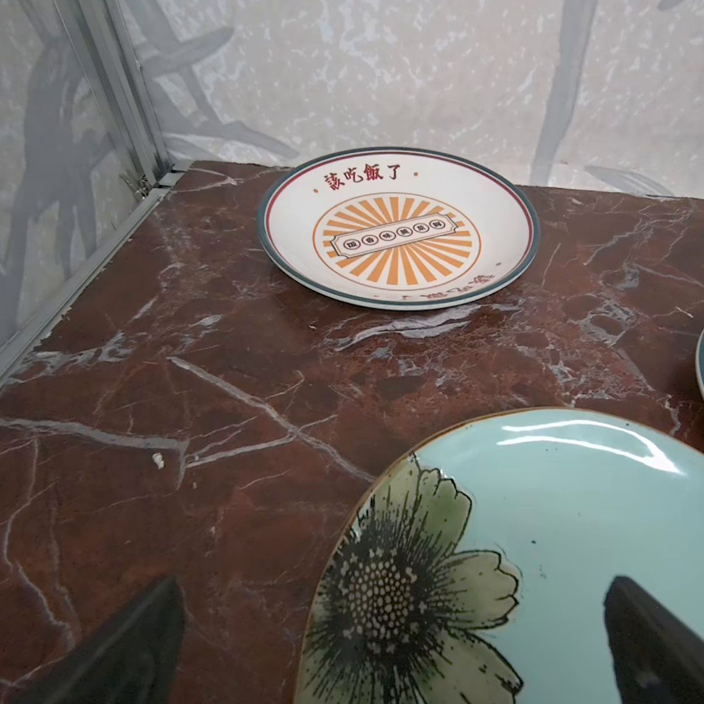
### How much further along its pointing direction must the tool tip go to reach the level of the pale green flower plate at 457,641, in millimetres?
26 mm

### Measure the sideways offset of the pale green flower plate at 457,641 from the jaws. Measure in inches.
0.8 in right

